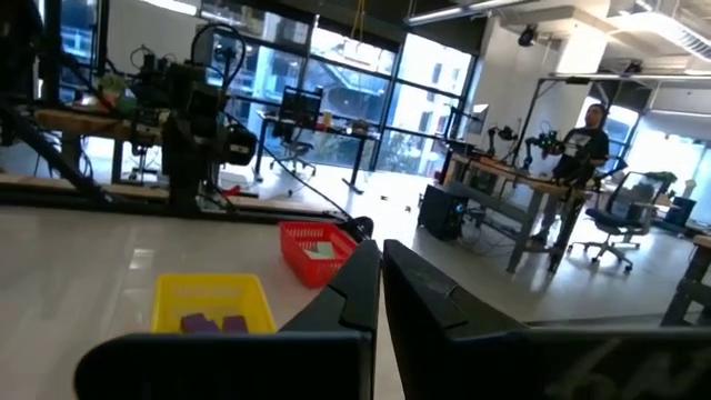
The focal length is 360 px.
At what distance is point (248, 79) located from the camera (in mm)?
4297

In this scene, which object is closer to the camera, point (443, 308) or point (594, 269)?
point (443, 308)

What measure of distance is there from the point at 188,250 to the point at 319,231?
23.2cm

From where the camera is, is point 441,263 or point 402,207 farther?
point 402,207

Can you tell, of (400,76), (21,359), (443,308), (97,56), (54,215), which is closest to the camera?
(443,308)

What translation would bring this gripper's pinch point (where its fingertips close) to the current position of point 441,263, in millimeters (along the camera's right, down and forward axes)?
(735, 533, 2936)

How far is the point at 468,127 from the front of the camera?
4.320 meters

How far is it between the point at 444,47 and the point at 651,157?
2.891m

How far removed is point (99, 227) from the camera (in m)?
0.600

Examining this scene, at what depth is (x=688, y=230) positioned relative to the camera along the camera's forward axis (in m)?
4.161

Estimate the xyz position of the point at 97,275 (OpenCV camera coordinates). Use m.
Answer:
(-0.335, 0.101, 0.470)

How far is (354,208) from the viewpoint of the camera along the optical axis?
158.83 inches

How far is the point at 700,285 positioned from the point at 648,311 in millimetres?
1094

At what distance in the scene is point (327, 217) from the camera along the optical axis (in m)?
0.883

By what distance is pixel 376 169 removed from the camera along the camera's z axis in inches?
195.67

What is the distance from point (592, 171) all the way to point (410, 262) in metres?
3.804

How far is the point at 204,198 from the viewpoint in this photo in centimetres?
75.9

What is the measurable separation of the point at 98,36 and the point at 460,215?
10.747ft

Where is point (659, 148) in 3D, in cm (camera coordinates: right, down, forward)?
(372.0, -60.5, 434.4)

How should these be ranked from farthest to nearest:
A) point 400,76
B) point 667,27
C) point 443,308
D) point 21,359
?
1. point 400,76
2. point 667,27
3. point 21,359
4. point 443,308

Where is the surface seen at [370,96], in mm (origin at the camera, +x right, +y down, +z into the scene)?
(228, -1327, 4710)

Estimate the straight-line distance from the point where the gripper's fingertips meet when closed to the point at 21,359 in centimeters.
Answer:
40.0

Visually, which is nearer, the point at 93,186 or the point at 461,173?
the point at 93,186

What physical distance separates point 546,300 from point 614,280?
134.2 cm

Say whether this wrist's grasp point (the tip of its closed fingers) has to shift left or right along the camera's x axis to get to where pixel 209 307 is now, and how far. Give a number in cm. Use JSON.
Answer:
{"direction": "left", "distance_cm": 18.1}

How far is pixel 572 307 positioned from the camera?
273.7 cm

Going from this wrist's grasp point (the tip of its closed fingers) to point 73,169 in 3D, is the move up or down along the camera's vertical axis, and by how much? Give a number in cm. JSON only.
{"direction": "up", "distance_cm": 6.9}
